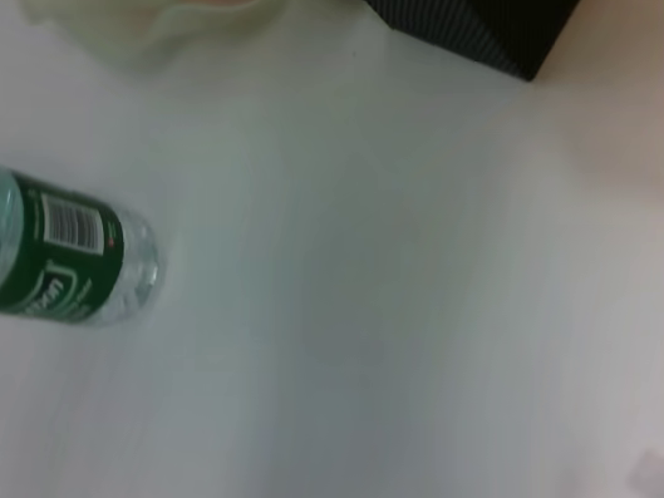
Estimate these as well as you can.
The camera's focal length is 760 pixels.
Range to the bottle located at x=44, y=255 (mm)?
299 millimetres
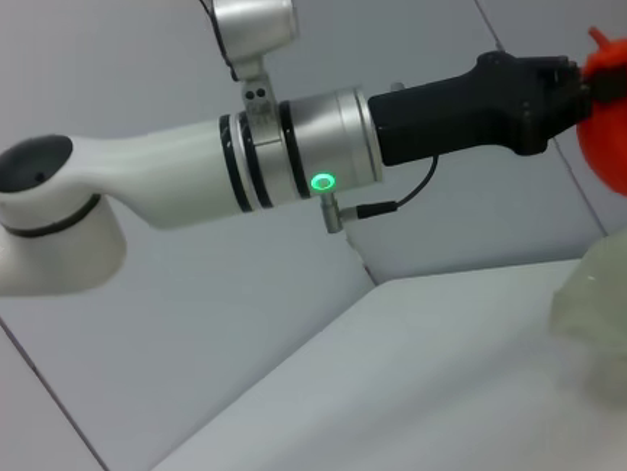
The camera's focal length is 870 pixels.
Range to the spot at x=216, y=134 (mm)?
490 millimetres
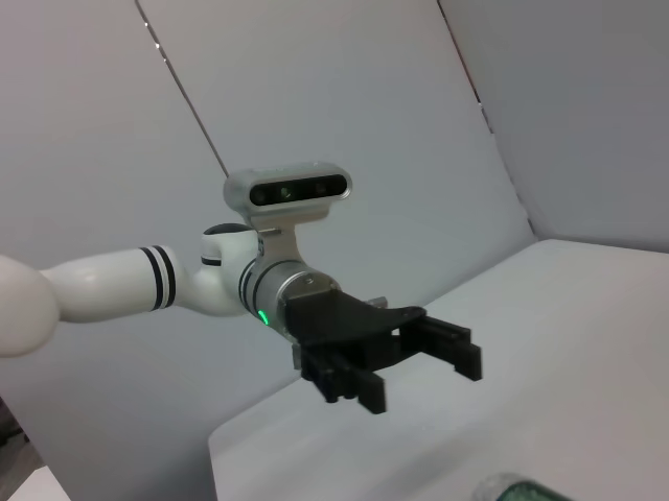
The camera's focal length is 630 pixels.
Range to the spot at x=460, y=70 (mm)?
965 millimetres
